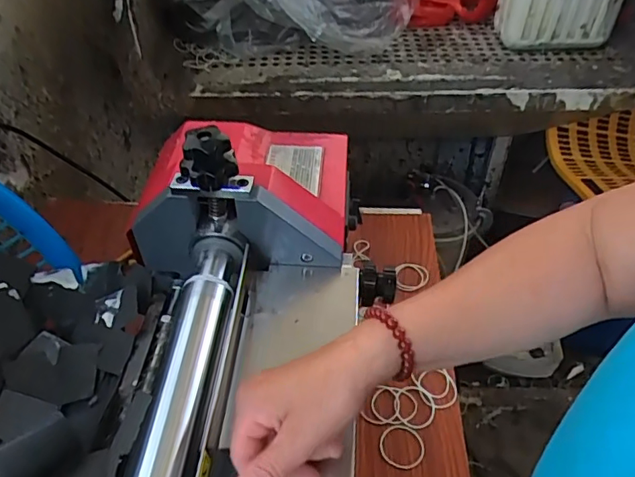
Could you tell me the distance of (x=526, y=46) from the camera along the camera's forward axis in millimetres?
979

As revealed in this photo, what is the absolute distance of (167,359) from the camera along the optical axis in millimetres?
397

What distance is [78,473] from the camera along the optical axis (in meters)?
0.40

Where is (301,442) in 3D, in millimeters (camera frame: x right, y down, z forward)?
(-10, 124, 321)

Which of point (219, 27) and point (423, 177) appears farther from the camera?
point (423, 177)

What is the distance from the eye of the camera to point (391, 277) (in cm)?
52.5

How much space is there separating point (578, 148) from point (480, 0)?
1.730 ft

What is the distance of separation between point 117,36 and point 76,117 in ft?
0.86

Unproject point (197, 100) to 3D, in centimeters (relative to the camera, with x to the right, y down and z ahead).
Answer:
(-21.3, -24.4, 93.3)

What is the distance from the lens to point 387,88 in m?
0.94

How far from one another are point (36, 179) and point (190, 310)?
1.993 feet

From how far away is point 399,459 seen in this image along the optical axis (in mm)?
572

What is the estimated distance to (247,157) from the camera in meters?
0.63

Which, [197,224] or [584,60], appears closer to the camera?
[197,224]

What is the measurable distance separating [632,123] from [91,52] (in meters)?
1.31

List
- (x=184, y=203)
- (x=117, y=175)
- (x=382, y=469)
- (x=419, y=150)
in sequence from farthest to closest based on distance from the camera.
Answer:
(x=419, y=150), (x=117, y=175), (x=382, y=469), (x=184, y=203)

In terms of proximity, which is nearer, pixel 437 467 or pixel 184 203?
pixel 184 203

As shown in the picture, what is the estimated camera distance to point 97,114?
1.13m

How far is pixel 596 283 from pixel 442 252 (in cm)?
94.4

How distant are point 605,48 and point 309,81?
55.2 centimetres

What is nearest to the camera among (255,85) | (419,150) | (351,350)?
(351,350)

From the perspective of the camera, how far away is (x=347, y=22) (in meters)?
0.99

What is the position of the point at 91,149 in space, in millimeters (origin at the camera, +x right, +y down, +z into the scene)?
(-473, -186, 1106)
